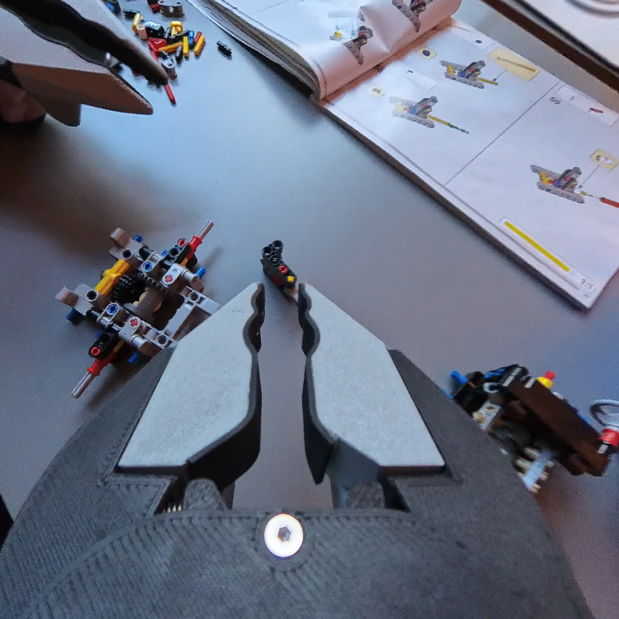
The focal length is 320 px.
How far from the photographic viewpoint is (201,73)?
285 millimetres

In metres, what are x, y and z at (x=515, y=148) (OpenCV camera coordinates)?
(0.170, -0.134, 0.286)

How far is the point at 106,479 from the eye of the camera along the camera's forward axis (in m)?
0.057

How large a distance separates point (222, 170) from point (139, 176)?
63 millimetres

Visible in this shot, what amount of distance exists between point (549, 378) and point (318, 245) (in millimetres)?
162

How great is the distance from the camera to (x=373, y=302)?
0.734 feet

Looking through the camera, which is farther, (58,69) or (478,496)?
(58,69)

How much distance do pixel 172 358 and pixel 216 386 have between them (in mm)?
18

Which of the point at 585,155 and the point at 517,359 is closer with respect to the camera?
the point at 517,359

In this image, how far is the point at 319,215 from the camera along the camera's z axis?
0.804ft

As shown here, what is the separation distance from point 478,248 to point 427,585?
9.70 inches

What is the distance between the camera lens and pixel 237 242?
0.228 meters

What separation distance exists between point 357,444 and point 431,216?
0.229 metres

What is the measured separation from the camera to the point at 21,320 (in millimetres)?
188

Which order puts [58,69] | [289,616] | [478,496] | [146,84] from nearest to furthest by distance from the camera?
[289,616], [478,496], [58,69], [146,84]

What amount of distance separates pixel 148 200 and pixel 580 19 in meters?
0.478

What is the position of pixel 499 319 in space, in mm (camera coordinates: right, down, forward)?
(129, 8, 231)

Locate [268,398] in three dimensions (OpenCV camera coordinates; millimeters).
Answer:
(-26, 55, 191)

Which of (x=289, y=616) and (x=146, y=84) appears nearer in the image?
(x=289, y=616)

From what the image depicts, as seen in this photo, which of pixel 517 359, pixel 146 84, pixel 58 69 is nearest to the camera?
pixel 58 69

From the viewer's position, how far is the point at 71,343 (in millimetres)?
187

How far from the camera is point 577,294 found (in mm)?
239

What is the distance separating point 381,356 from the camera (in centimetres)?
9.4
